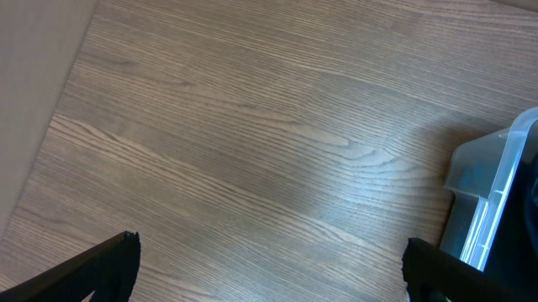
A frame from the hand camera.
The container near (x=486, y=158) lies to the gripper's right.
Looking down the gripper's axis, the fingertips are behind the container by 7.2 inches.
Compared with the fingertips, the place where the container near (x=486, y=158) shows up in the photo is higher.
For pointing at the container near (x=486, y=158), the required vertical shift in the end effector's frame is down.
